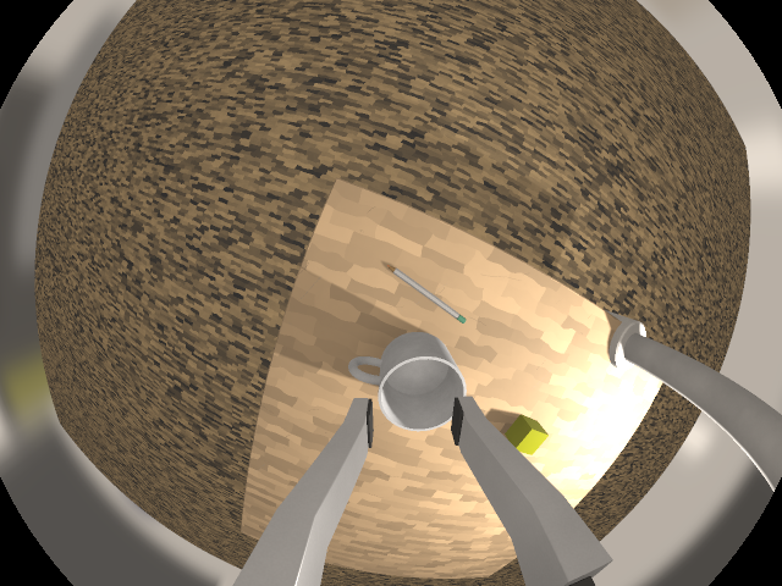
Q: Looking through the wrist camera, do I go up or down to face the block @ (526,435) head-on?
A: The gripper should go down.
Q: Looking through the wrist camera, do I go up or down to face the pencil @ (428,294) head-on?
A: The gripper should go up.
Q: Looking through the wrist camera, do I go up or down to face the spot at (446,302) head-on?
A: The gripper should go up.
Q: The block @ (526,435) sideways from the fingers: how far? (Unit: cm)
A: I'd say 18.1 cm right.
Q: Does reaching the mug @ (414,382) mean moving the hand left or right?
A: Right, I think.
